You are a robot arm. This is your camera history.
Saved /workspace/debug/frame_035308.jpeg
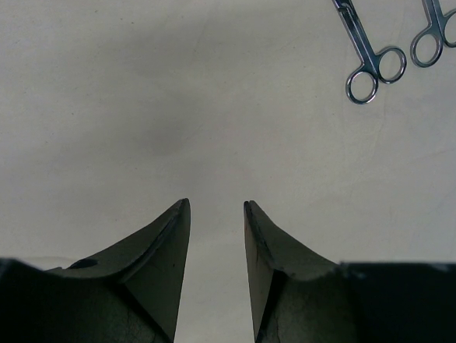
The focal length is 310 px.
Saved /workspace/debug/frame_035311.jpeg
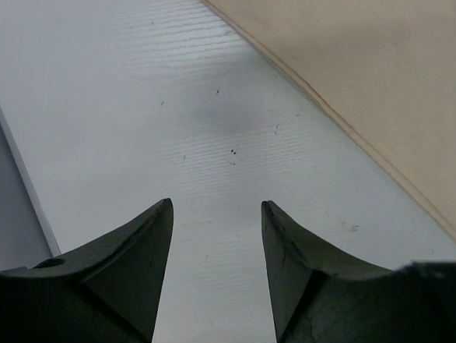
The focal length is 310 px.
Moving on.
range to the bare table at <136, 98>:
9.7 inches
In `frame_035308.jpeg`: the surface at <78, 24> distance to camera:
7.2 inches
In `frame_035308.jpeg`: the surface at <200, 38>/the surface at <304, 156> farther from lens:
The surface at <304, 156>
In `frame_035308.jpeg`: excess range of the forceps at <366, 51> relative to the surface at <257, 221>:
4.5 inches
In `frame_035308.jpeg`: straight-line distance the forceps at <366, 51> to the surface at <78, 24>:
7.8 inches
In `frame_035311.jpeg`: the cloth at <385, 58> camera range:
9.0 inches
